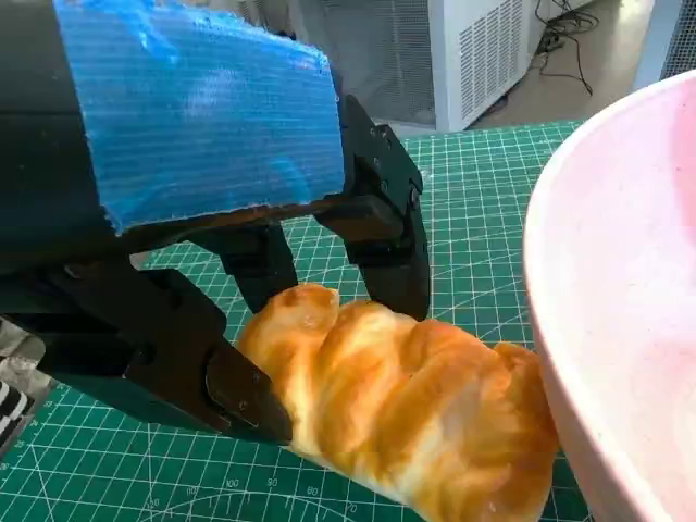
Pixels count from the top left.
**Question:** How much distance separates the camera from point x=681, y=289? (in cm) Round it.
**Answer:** 15 cm

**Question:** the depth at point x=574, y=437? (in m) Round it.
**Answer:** 0.07 m

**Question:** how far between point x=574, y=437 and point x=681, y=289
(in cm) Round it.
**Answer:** 12 cm

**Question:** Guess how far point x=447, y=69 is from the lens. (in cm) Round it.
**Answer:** 129 cm

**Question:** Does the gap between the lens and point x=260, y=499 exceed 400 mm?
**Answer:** No

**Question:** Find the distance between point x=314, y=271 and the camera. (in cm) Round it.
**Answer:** 24 cm

